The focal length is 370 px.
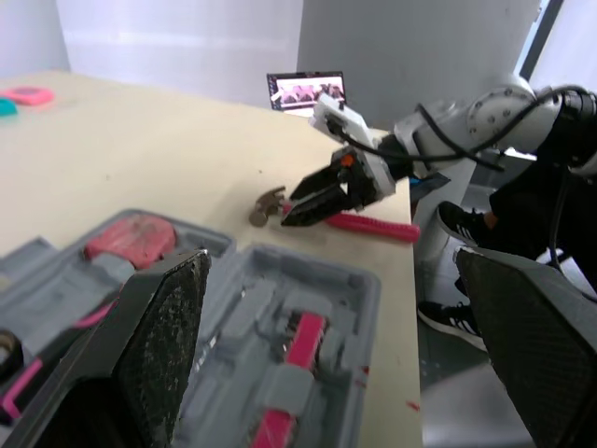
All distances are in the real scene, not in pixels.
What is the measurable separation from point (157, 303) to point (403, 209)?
15.16 inches

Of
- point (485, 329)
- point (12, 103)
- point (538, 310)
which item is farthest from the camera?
point (12, 103)

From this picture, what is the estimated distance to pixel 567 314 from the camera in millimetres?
63

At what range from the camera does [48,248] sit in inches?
10.52

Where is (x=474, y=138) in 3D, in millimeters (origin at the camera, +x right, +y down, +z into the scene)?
(145, -72, 306)

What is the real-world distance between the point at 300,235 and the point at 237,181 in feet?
0.40

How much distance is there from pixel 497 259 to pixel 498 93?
261 millimetres

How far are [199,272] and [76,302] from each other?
18.6 cm

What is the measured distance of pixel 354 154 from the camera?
0.33m

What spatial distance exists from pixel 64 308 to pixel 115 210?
138 mm

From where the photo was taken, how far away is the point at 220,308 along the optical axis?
24.3cm

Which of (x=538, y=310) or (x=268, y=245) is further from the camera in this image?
(x=268, y=245)

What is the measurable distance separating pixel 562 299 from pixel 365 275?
22.4 cm

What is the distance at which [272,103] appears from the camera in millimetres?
915

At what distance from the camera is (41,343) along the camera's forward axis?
0.668ft

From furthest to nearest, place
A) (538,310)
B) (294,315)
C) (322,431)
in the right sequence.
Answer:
(294,315) → (322,431) → (538,310)

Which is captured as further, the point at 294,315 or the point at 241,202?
the point at 241,202

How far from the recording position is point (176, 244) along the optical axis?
11.84 inches

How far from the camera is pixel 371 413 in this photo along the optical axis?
212 mm

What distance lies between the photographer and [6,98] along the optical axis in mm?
528

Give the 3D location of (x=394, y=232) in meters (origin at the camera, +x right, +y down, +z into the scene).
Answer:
(0.094, 0.008, 0.370)

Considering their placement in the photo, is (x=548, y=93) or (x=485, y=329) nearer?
(x=485, y=329)

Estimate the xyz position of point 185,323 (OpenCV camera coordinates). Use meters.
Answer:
(-0.026, 0.022, 0.082)
